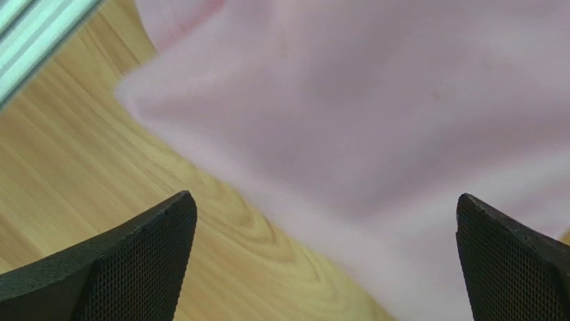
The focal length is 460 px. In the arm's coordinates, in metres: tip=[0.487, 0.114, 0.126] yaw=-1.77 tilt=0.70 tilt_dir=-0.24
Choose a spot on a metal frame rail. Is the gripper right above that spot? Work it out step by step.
Metal frame rail: pixel (8, 46)
Where the gripper would land: (320, 145)
Gap right in the image ≈ -0.169 m
Gap up in the image ≈ 0.054 m
Image right, in the arm's axes = (cos(yaw), sin(yaw)) = (cos(-1.77), sin(-1.77)) = (-0.198, -0.980)
Image up, in the arm's axes = (-sin(yaw), cos(yaw)) = (0.980, -0.198)
Move = gap right × image right + gap up × image up = -0.169 × (-0.198, -0.980) + 0.054 × (0.980, -0.198) = (0.086, 0.155) m
Target = tip + move = (0.487, 0.114) + (0.086, 0.155) = (0.573, 0.269) m
Length of the move = √(0.086² + 0.155²) = 0.177 m
Lined up (within 0.02 m)? 0.177 ≥ 0.02, so no
